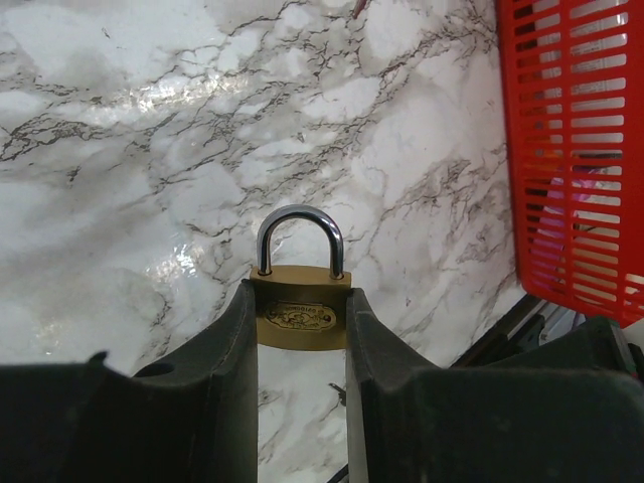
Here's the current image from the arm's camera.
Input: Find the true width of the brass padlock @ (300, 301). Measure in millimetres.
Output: 37
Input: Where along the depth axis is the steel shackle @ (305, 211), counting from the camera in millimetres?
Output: 140
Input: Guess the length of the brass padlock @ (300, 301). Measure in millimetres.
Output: 55
